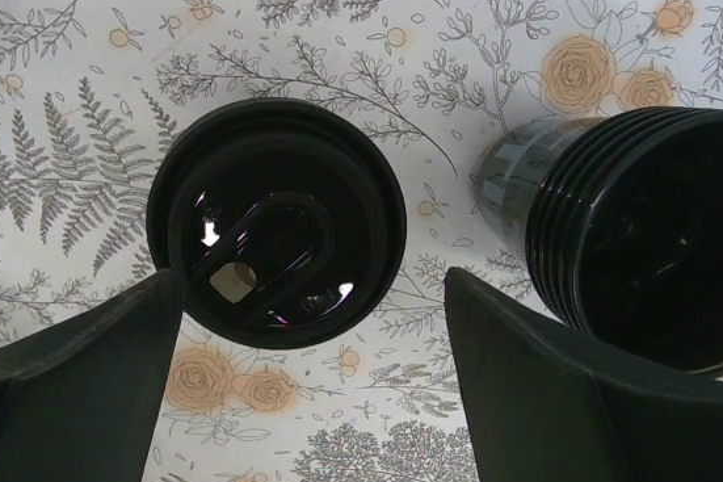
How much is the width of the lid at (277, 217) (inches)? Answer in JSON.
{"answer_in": 3.4}
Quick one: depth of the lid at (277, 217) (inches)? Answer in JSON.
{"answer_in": 6.5}
